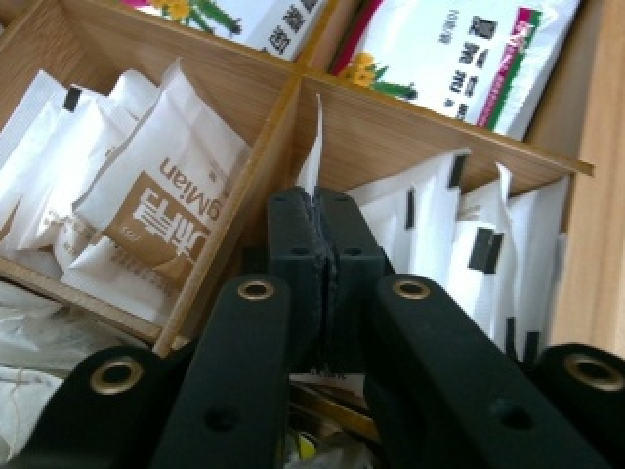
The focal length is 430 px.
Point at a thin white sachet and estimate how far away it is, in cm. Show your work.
Pixel: (483, 260)
Edges: (452, 257), (514, 257)
Size in the image = 514 - 452 = 62 px
Actual size ~ 1.3 cm
Depth = focal length * actual size / size in the image = 430 * 1.3 / 62 = 9.0 cm
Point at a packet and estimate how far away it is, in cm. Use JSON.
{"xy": [151, 200], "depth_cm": 10.6}
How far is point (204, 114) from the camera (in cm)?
12.0
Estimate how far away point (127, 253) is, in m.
0.104
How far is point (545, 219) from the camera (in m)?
0.096
